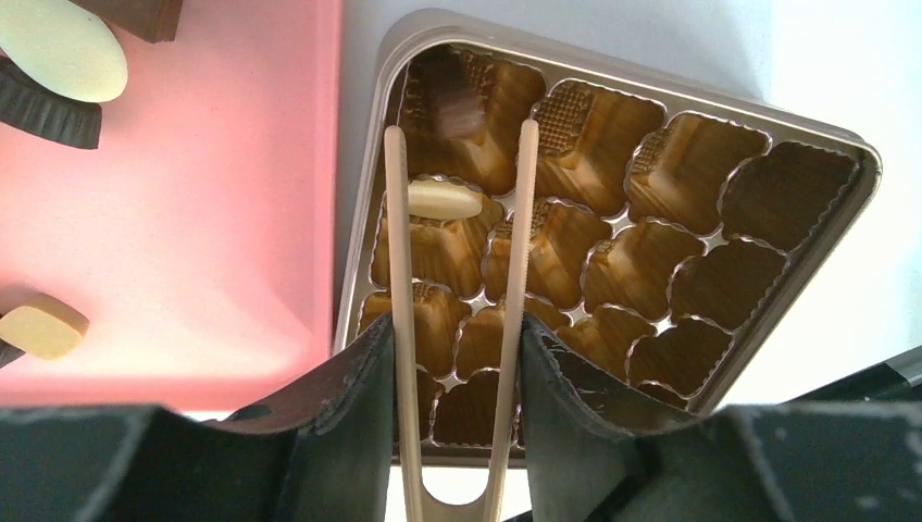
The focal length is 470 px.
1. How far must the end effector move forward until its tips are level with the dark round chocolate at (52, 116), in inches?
~2.0 in
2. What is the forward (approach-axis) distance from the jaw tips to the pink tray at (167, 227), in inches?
~2.1 in
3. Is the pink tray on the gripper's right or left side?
Left
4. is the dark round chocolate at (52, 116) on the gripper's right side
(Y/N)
N
